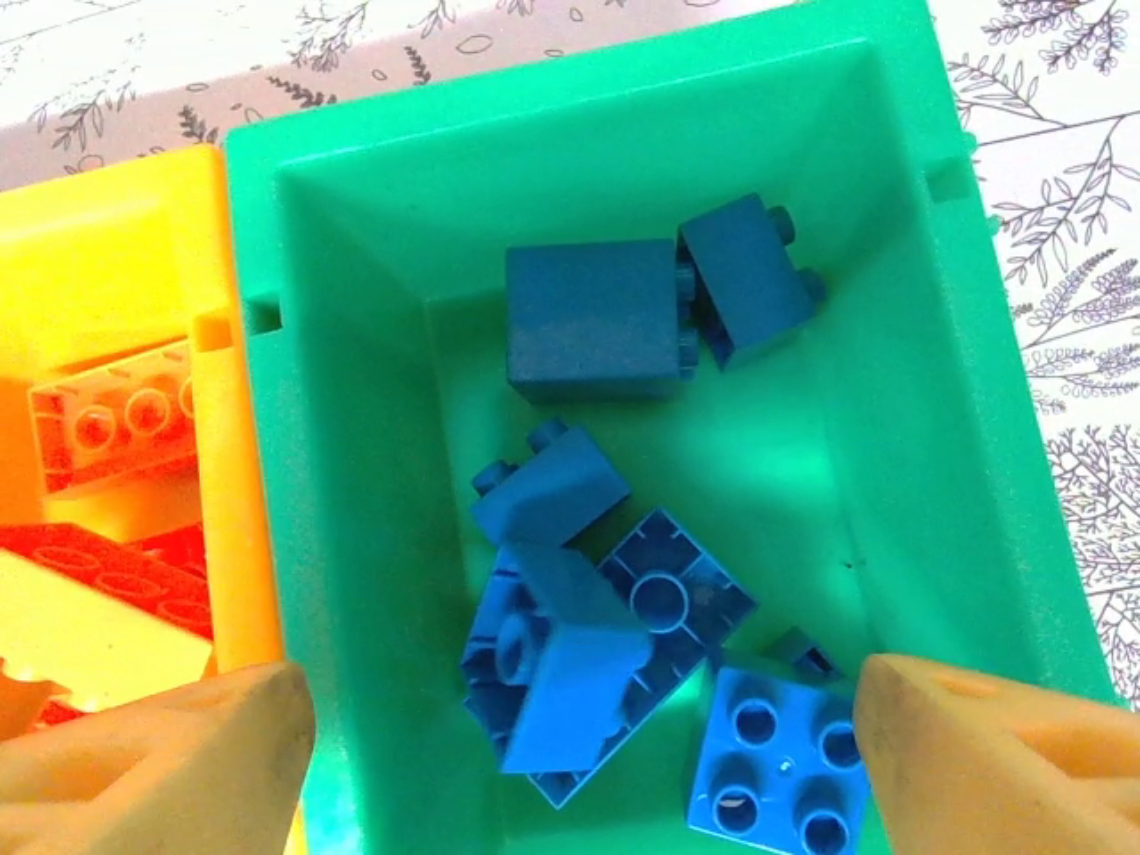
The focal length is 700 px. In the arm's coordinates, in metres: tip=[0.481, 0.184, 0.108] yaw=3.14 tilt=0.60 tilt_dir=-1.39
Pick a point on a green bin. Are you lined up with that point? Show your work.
Green bin: at (861, 472)
Spot straight below the gripper: (607, 646)
Gap right in the picture ~ 0.056 m
Gap up in the picture ~ 0.033 m
Picture right, in the arm's axes = (cos(yaw), sin(yaw)) = (cos(3.14), sin(3.14)) = (-1.000, 0.002)
Picture up, in the arm's axes = (-sin(yaw), cos(yaw)) = (-0.002, -1.000)
Move = gap right * picture right + gap up * picture up = 0.056 * (-1.000, 0.002) + 0.033 * (-0.002, -1.000) = (-0.056, -0.033) m
New position = tip + move = (0.481, 0.184) + (-0.056, -0.033) = (0.425, 0.151) m
Length of the move = sqrt((-0.056)**2 + (-0.033)**2) = 0.065 m
Lined up (within 0.02 m)? 0.065 >= 0.02, so no
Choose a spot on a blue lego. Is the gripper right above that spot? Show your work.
Blue lego: at (556, 649)
Spot straight below the gripper: (607, 646)
Gap right in the picture ~ -0.009 m
Gap up in the picture ~ 0.000 m
Picture right, in the arm's axes = (cos(yaw), sin(yaw)) = (cos(3.14), sin(3.14)) = (-1.000, 0.002)
Picture up, in the arm's axes = (-sin(yaw), cos(yaw)) = (-0.002, -1.000)
Move = gap right * picture right + gap up * picture up = -0.009 * (-1.000, 0.002) + 0.000 * (-0.002, -1.000) = (0.009, 0.000) m
New position = tip + move = (0.481, 0.184) + (0.009, 0.000) = (0.490, 0.184) m
Length of the move = sqrt(0.009**2 + 0.000**2) = 0.009 m
Lined up (within 0.02 m)? 0.009 < 0.02, so yes
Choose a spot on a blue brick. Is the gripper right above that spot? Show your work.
Blue brick: at (599, 328)
Spot straight below the gripper: (607, 646)
Gap right in the picture ~ -0.001 m
Gap up in the picture ~ 0.065 m
Picture right, in the arm's axes = (cos(yaw), sin(yaw)) = (cos(3.14), sin(3.14)) = (-1.000, 0.002)
Picture up, in the arm's axes = (-sin(yaw), cos(yaw)) = (-0.002, -1.000)
Move = gap right * picture right + gap up * picture up = -0.001 * (-1.000, 0.002) + 0.065 * (-0.002, -1.000) = (0.001, -0.065) m
New position = tip + move = (0.481, 0.184) + (0.001, -0.065) = (0.482, 0.119) m
Length of the move = sqrt(0.001**2 + (-0.065)**2) = 0.065 m
Lined up (within 0.02 m)? 0.065 >= 0.02, so no
